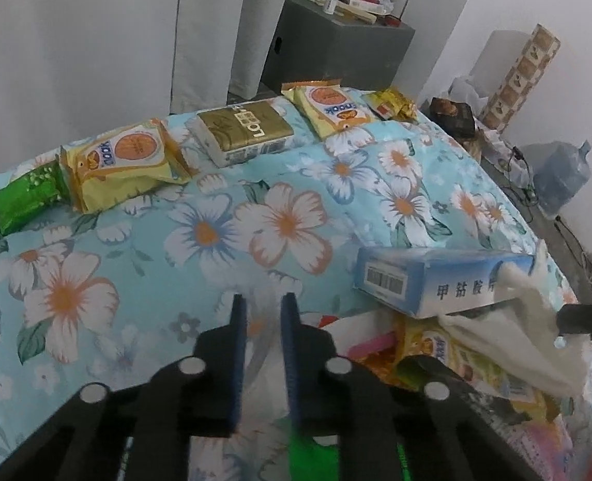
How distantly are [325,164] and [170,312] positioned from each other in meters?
0.185

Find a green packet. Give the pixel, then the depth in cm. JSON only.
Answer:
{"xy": [23, 197], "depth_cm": 18.6}

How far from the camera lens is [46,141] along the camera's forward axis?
684mm

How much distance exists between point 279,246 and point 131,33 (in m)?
0.790

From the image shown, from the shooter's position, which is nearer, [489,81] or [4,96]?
[4,96]

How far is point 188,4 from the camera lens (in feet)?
2.224

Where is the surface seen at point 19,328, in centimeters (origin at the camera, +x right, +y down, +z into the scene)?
(-17.1, 6.0, 13.9)

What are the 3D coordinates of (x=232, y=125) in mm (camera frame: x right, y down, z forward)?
(-55, -102, 266)

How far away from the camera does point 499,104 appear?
1.364 m

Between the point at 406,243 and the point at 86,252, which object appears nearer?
the point at 86,252

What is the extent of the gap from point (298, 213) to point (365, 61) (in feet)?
3.548

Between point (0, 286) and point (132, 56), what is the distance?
0.797 m

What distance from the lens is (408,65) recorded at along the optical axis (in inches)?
52.29

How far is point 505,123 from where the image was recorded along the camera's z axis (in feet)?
4.636

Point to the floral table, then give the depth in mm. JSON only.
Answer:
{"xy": [207, 233], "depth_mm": 215}

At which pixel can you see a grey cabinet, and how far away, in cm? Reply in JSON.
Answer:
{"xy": [336, 47], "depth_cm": 89.9}

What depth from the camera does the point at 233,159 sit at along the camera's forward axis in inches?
10.34

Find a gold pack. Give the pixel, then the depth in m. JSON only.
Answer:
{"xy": [243, 129], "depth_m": 0.267}

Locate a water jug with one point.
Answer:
(561,176)

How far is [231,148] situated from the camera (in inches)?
10.06

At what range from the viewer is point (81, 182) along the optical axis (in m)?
0.198

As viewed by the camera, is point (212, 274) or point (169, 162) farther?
point (169, 162)
